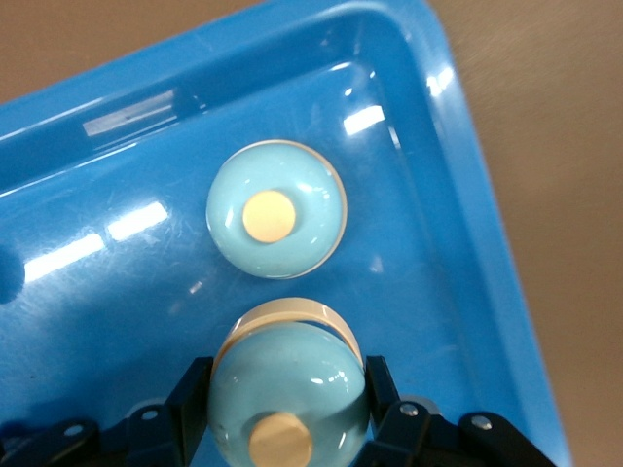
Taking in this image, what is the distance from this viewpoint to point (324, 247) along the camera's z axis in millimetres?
157

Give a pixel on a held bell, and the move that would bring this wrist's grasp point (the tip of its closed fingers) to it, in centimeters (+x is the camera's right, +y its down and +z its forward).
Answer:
(289, 390), offset (0.3, -1.2, -4.9)

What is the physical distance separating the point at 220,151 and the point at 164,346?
105 mm

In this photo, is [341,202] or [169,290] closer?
[341,202]

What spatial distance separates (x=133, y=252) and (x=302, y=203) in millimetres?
98

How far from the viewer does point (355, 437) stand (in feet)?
0.40

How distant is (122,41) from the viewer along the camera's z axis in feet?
0.58

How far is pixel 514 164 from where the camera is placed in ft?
0.60

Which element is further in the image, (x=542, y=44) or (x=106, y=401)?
(x=106, y=401)

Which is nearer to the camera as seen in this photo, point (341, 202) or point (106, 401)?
point (341, 202)

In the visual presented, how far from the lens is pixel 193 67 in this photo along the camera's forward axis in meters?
0.15

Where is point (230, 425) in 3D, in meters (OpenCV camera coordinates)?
(-0.026, 0.060, 0.117)

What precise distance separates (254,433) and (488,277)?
0.359 ft

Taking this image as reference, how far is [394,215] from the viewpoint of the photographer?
0.19 meters

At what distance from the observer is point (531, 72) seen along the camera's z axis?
17.7cm

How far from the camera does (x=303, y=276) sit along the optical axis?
0.19 meters

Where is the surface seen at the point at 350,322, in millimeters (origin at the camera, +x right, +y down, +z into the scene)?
(19, 45, 193)

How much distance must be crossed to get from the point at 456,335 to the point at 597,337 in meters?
0.07
